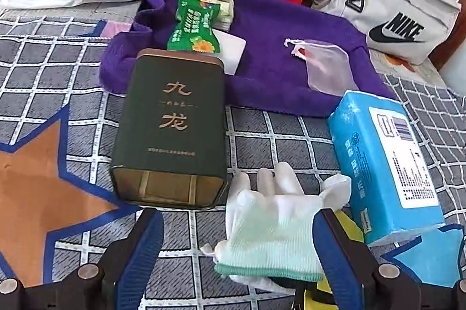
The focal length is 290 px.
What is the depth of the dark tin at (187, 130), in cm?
20.5
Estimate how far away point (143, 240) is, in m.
0.092
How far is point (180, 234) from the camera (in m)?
0.218
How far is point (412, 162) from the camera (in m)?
0.261
